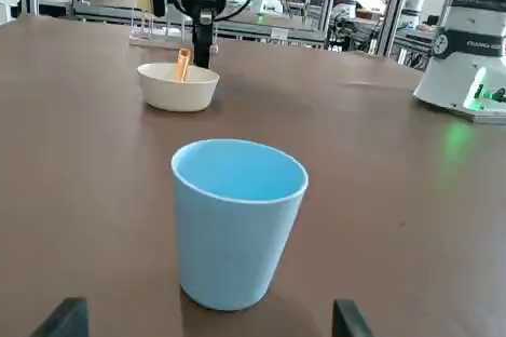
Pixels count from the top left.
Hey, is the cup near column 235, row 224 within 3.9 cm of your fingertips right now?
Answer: No.
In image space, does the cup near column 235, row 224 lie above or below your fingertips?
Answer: Above.
